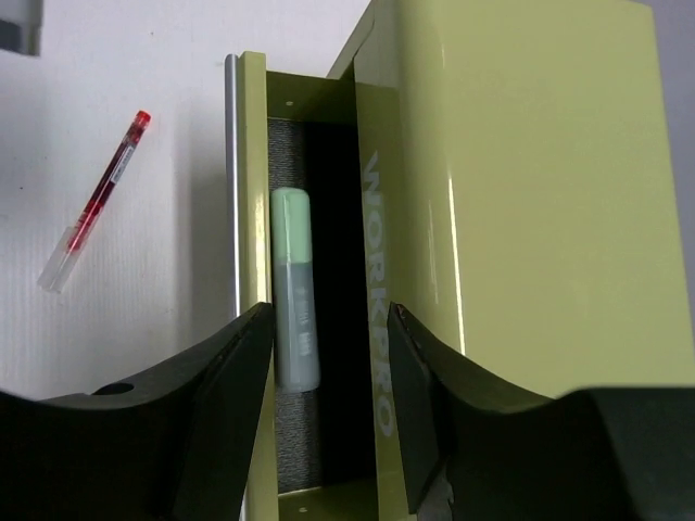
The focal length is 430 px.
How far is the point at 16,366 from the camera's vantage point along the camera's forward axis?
27.6 cm

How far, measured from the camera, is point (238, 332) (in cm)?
11.3

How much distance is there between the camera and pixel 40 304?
28.4 centimetres

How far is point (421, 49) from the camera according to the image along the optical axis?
0.164 metres

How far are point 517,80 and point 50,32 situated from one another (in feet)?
1.066

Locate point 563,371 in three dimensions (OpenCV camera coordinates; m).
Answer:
(0.086, 0.042, 0.169)

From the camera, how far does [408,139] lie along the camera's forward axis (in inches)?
6.68

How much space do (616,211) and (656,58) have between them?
8.7cm

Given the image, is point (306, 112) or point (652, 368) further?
point (306, 112)

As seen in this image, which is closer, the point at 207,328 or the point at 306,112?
the point at 306,112

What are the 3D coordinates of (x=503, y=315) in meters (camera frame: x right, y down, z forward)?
(0.060, 0.019, 0.163)

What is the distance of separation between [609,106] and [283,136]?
6.82 inches

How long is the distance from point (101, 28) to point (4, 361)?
24.7 centimetres

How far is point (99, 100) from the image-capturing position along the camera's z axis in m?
0.309

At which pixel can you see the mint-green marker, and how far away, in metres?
(294,305), 0.234 metres

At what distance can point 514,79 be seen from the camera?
173 mm

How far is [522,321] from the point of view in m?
0.165

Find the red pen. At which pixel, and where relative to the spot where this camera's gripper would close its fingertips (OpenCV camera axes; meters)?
[96,200], offset (-0.171, -0.064, 0.148)

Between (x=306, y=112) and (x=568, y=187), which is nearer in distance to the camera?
(x=568, y=187)
